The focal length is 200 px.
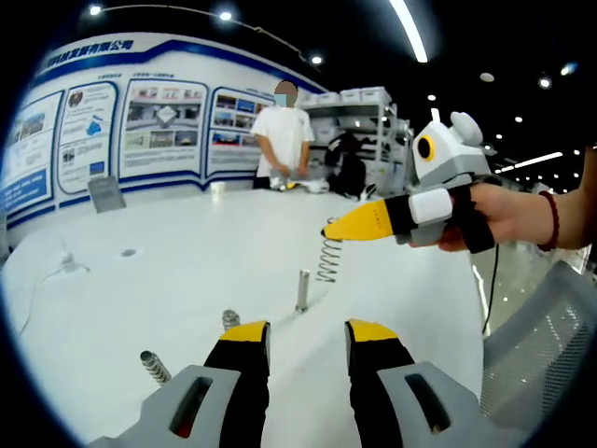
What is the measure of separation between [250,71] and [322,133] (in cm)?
133.4

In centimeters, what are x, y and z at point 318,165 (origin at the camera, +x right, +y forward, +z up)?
(19.6, 250.5, 82.8)

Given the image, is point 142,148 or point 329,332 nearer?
point 329,332

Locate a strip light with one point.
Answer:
[409,28]

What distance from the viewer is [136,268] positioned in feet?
0.872

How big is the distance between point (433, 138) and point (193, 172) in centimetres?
227.4

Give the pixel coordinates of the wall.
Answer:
(215,68)

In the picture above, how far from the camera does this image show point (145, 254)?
318mm

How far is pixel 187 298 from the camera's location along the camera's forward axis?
0.232 metres

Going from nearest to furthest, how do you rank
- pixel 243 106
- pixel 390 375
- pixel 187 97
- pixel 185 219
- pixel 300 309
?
pixel 390 375
pixel 300 309
pixel 185 219
pixel 187 97
pixel 243 106

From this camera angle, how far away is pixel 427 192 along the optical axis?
0.117m

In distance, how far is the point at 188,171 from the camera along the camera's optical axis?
1.842 metres

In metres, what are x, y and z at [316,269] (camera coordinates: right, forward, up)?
(0.024, 0.354, -0.074)

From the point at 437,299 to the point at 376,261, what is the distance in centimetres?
16.0

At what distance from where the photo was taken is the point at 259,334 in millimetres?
88

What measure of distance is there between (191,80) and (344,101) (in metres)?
1.877

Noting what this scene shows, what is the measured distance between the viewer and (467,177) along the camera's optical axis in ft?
0.380

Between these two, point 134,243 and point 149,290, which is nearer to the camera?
point 149,290

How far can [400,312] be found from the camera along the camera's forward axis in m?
0.242
